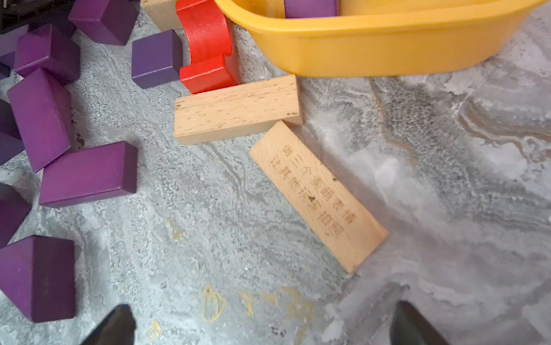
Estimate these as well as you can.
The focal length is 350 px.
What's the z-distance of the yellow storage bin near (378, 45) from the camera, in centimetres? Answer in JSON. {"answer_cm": 15.0}
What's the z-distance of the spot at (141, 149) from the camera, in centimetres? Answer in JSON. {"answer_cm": 22.1}
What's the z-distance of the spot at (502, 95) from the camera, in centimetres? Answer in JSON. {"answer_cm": 18.0}
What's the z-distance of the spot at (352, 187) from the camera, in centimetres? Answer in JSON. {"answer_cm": 18.6}
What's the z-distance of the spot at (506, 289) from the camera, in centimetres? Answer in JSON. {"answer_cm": 16.2}
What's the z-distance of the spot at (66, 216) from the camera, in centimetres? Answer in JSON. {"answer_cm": 22.1}
